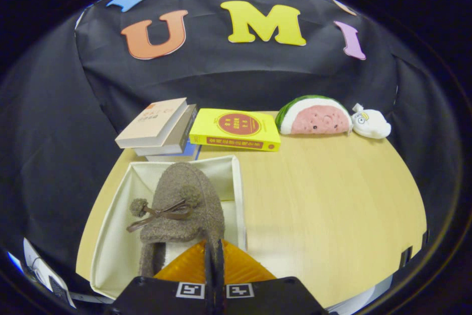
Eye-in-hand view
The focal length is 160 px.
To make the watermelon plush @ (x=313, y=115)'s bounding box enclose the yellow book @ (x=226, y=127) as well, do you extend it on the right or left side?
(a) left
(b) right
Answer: (a)
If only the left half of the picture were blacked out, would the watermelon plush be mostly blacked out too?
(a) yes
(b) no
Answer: (b)
